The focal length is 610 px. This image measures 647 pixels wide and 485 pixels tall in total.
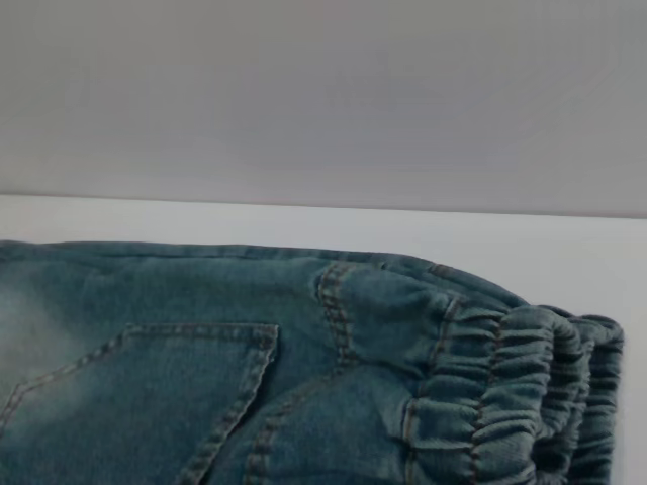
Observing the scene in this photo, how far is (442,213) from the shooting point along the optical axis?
39.9cm

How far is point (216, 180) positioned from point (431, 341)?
238 mm

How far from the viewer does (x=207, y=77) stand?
0.40 m

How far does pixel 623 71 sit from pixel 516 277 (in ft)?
0.39

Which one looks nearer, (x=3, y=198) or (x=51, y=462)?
(x=51, y=462)

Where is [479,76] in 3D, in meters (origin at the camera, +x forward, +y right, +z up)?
(0.333, 0.081, 0.091)

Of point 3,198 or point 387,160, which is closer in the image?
point 387,160

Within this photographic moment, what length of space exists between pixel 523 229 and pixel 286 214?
16.3 centimetres

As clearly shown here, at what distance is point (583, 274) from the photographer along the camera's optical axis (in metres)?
0.34

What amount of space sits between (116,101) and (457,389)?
12.61 inches

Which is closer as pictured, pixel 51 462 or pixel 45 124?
pixel 51 462

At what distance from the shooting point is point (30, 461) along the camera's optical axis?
326 mm

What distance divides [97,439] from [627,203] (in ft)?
1.07

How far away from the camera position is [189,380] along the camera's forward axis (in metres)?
0.33

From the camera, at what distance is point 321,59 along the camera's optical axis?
1.174 feet

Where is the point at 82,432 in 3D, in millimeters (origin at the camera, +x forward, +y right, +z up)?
(329, -132, -101)

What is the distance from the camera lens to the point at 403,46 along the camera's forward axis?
1.099 feet

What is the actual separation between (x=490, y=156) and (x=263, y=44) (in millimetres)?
151

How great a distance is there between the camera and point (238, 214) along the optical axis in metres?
0.46

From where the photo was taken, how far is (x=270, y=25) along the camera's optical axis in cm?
35.4

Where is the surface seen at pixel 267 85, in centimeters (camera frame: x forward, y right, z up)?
(38.5, -4.0, 10.0)
